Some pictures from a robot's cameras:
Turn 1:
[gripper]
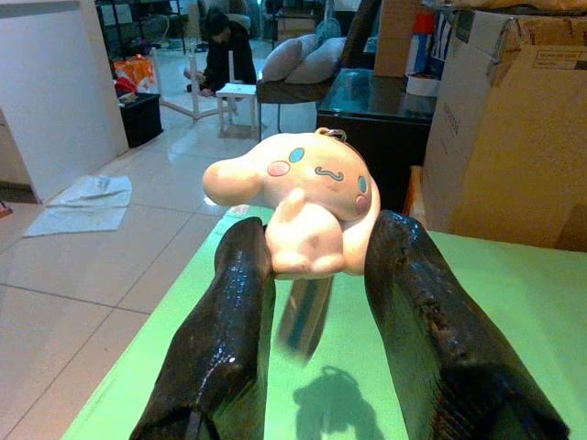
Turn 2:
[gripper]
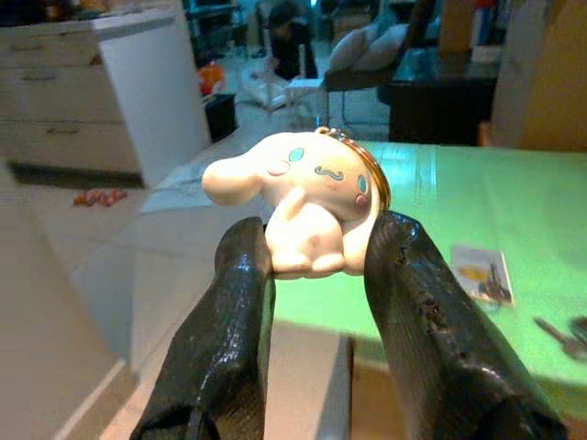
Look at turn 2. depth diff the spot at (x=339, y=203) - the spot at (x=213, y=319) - 3.6 cm
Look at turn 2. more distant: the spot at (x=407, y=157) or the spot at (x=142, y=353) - The spot at (x=142, y=353)
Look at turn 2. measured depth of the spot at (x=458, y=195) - 47.4 cm
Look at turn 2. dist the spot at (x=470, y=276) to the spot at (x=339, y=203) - 28.5 cm
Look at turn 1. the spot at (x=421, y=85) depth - 94.6 cm
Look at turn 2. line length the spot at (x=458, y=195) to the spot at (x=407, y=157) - 13.5 cm
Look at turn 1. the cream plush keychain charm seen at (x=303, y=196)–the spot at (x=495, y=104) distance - 40.1 cm
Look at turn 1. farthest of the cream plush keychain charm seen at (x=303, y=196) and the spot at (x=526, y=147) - The spot at (x=526, y=147)
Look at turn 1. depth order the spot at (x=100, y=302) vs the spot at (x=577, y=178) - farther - The spot at (x=100, y=302)
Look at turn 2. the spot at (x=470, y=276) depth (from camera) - 33.6 cm
